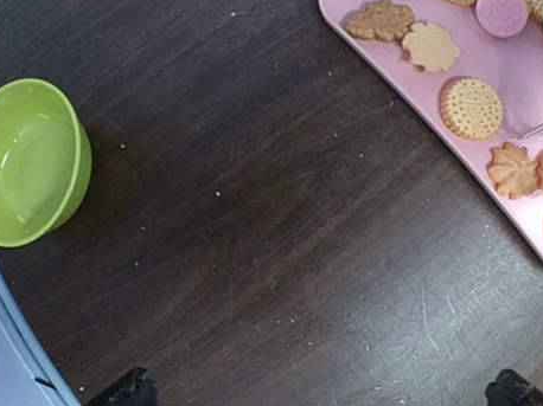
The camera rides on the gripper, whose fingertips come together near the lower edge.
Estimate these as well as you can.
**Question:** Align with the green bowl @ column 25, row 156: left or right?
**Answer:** Going by the photo, left.

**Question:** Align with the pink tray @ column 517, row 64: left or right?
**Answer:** Going by the photo, right.

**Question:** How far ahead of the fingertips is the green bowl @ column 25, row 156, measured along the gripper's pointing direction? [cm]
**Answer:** Still 17.1 cm.

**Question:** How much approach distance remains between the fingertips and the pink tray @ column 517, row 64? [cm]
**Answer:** Around 24.8 cm to go.

